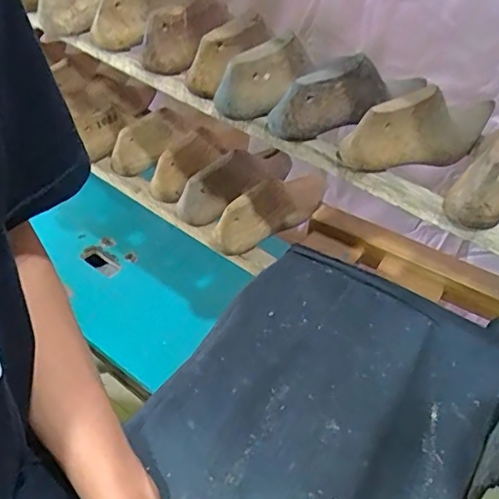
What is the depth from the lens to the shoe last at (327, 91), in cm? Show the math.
Edge pixels: (270, 132), (378, 72)
Actual size across the line of sight ≈ 13.8 cm
Size in pixels = √((378 − 270)² + (132 − 72)²) = 124 px
Focal length ≈ 530 px
Distance = focal length × actual size ÷ size in pixels = 530 × 13.8 ÷ 124 = 59.0 cm
